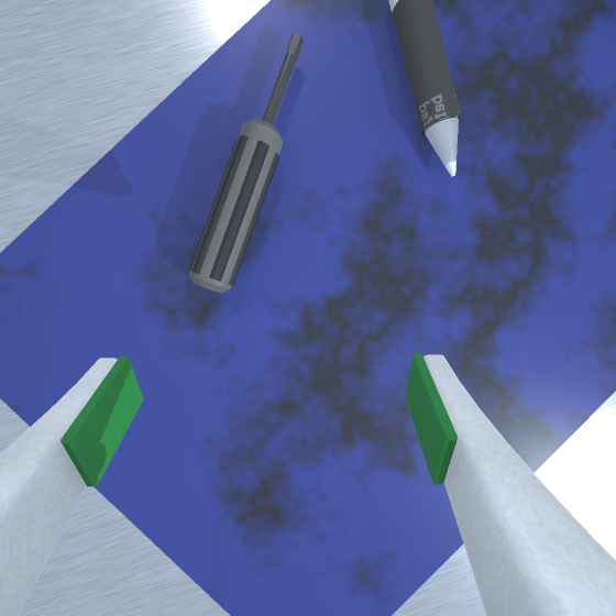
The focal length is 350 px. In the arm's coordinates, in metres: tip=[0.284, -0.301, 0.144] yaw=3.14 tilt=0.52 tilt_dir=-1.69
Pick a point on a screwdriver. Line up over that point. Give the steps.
Screwdriver: pixel (243, 189)
Going straight down, the gripper lands at: (279, 337)
Gap right in the image ~ -0.014 m
Gap up in the image ~ 0.066 m
Image right, in the arm's axes = (cos(yaw), sin(yaw)) = (cos(3.14), sin(3.14)) = (-1.000, 0.002)
Image up, in the arm's axes = (-sin(yaw), cos(yaw)) = (-0.002, -1.000)
Move = gap right * image right + gap up * image up = -0.014 * (-1.000, 0.002) + 0.066 * (-0.002, -1.000) = (0.014, -0.066) m
Target = tip + move = (0.284, -0.301) + (0.014, -0.066) = (0.298, -0.367) m
Distance to move = sqrt(0.014**2 + (-0.066)**2) = 0.067 m
Lined up to begin with (within 0.02 m)? 0.067 >= 0.02, so no
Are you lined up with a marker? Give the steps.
Marker: pixel (429, 76)
Going straight down, the gripper lands at: (279, 337)
Gap right in the image ~ 0.070 m
Gap up in the image ~ 0.118 m
Image right, in the arm's axes = (cos(yaw), sin(yaw)) = (cos(3.14), sin(3.14)) = (-1.000, 0.002)
Image up, in the arm's axes = (-sin(yaw), cos(yaw)) = (-0.002, -1.000)
Move = gap right * image right + gap up * image up = 0.070 * (-1.000, 0.002) + 0.118 * (-0.002, -1.000) = (-0.070, -0.118) m
Target = tip + move = (0.284, -0.301) + (-0.070, -0.118) = (0.214, -0.419) m
Distance to move = sqrt((-0.070)**2 + (-0.118)**2) = 0.137 m
Lined up (within 0.02 m)? 0.137 >= 0.02, so no
